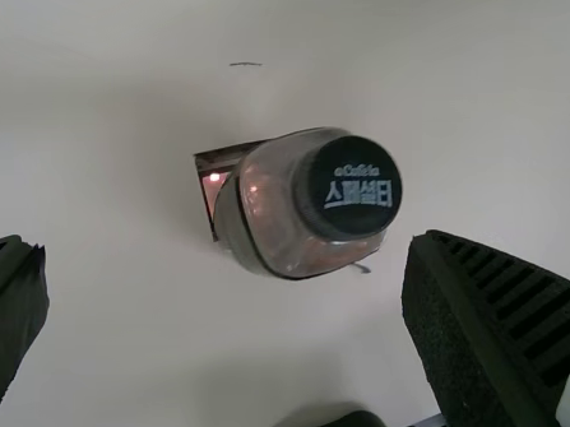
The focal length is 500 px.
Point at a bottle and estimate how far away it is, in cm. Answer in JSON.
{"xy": [307, 204], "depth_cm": 18.2}
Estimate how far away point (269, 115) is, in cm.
35.2
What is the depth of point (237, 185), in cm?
23.0
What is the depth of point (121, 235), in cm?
32.0
